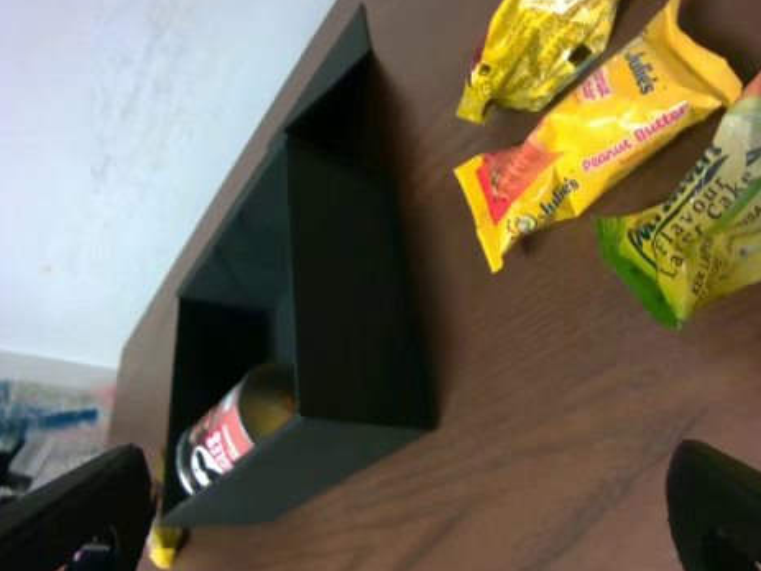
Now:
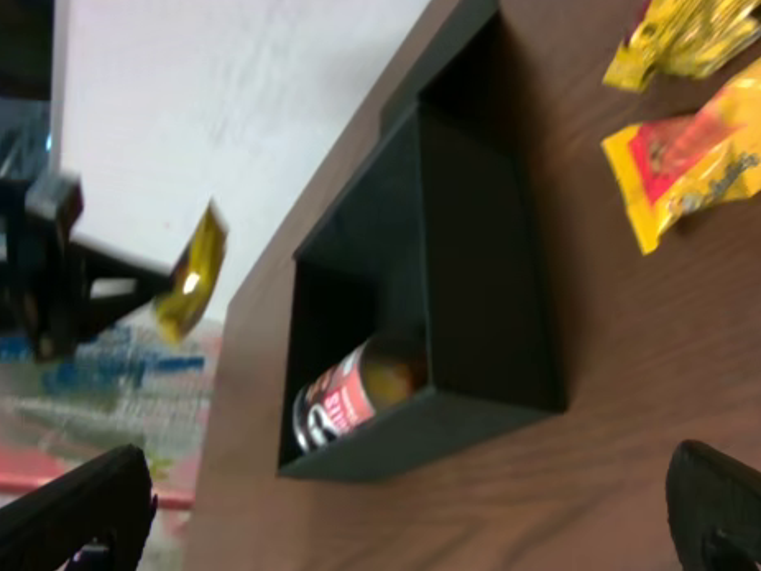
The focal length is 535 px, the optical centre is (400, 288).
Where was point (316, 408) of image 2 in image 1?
[199, 449]
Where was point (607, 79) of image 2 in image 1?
[459, 114]
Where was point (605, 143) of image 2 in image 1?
[456, 172]
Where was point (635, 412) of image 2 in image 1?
[494, 422]
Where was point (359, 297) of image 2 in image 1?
[247, 331]
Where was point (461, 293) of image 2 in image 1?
[328, 320]
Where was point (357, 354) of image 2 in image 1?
[237, 389]
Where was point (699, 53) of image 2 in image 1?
[531, 90]
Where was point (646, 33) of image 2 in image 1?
[483, 72]
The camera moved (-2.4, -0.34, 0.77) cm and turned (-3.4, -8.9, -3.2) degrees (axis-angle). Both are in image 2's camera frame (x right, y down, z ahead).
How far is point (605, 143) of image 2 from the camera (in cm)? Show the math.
Match in image 1: (456, 172)
Lens distortion: small
Corrected for the turn = (456, 172) rotated by (3.4, 8.9, 3.2) degrees = (551, 140)
Parallax in x = 551 - 605 = -54 px
Pixels from centre = 551 - 400 = 151 px
Depth = (focal length × move right - pixels from centre × move ahead) / parallax = (535 × (-2.4) - 151 × 0.77) / (-54) = (-1284 - 116.27) / (-54) = -1400.27 / (-54) = 25.9 cm
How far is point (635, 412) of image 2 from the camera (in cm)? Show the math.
Match in image 1: (494, 422)
Lens distortion: small
Corrected for the turn = (494, 422) rotated by (3.4, 8.9, 3.2) degrees = (574, 401)
Parallax in x = 574 - 635 = -61 px
Pixels from centre = 574 - 400 = 174 px
Depth = (focal length × move right - pixels from centre × move ahead) / parallax = (535 × (-2.4) - 174 × 0.77) / (-61) = (-1284 - 133.98) / (-61) = -1417.98 / (-61) = 23.2 cm
